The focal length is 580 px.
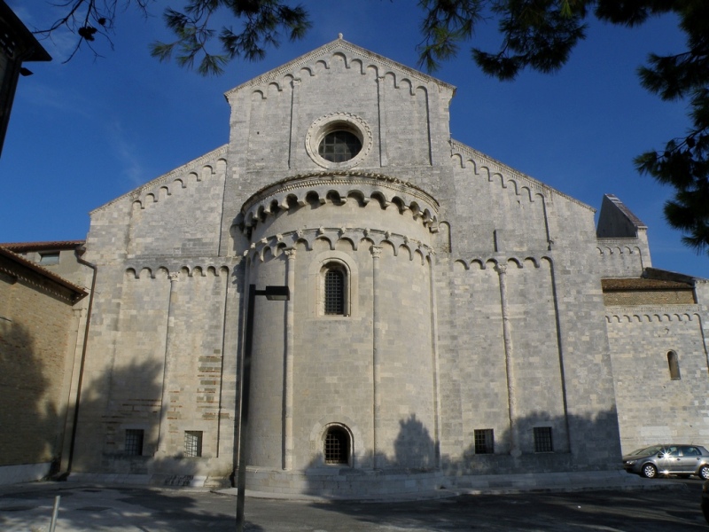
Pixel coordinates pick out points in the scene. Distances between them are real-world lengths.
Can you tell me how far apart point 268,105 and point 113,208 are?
6878 millimetres

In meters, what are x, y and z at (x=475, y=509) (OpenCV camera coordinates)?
(2.83, 5.69, 13.46)

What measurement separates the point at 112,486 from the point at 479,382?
11687 millimetres

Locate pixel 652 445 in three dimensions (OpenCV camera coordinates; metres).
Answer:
(11.81, 7.11, 22.80)

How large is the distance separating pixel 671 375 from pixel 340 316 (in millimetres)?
15295

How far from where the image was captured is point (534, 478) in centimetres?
1733

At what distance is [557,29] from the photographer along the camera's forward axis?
823 centimetres

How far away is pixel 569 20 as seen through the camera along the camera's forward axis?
8.15m

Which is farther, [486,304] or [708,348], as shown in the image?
[708,348]

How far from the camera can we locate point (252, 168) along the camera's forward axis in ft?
69.0

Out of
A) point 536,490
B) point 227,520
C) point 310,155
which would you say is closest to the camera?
point 227,520

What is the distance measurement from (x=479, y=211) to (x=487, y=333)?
171 inches

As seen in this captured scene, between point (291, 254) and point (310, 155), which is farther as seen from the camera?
point (310, 155)

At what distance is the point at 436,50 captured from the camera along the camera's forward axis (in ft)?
24.8

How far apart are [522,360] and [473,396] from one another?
198 cm

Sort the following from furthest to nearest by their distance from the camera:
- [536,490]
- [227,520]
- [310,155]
[310,155] → [536,490] → [227,520]

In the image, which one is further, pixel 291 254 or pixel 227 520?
pixel 291 254

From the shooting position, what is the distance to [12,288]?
17.4 metres

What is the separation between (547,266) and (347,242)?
23.1ft

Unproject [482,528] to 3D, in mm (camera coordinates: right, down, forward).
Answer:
(2426, 4962, 10906)

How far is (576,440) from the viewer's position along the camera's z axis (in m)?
17.7

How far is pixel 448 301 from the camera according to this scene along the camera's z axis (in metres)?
19.1

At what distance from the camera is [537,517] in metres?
12.2
